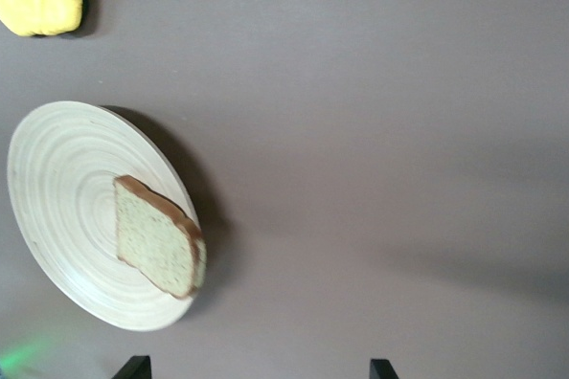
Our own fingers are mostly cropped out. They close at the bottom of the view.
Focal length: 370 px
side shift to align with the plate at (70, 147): 252 millimeters left.
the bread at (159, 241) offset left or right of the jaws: 132 millimeters left.
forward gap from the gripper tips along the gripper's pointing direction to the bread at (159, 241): 256 millimeters.
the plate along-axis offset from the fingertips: 303 millimeters.
